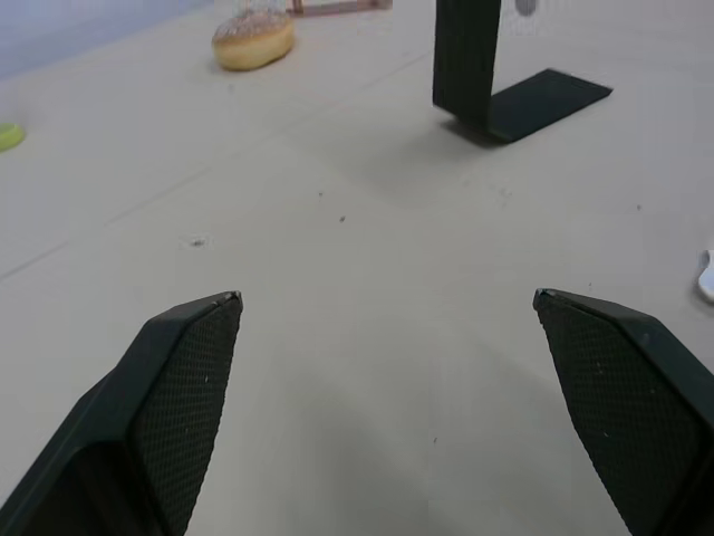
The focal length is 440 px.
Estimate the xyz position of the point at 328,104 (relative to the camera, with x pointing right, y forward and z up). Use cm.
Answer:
(-2.1, 34.9, 12.9)

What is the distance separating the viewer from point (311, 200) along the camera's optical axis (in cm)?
26.1

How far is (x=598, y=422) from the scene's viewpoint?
7.7 cm

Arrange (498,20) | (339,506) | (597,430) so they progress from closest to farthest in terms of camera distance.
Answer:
(597,430)
(339,506)
(498,20)

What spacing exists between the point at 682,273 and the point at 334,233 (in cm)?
16.3

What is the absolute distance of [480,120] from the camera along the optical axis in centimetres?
26.0

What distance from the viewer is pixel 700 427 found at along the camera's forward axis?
56 millimetres

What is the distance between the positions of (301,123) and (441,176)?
0.13 meters

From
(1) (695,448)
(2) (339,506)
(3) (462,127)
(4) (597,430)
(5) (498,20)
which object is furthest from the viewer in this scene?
(3) (462,127)

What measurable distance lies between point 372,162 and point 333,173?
0.086ft

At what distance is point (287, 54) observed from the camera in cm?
44.3

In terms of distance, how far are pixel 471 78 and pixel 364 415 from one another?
0.642 ft

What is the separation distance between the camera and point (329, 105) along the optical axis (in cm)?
34.9

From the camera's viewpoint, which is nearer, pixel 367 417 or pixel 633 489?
pixel 633 489

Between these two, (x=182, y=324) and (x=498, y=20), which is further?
(x=498, y=20)

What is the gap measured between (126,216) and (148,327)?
0.786 feet

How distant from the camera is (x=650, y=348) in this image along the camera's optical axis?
66 mm

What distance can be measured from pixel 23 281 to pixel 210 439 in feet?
0.77

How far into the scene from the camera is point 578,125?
0.912ft

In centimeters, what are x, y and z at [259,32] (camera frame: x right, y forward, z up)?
(-9.2, 41.7, 22.3)

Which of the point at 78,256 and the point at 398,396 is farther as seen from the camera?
the point at 78,256

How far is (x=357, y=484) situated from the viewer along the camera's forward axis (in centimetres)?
14.1

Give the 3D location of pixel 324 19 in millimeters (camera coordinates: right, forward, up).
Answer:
(-35, 502, 284)
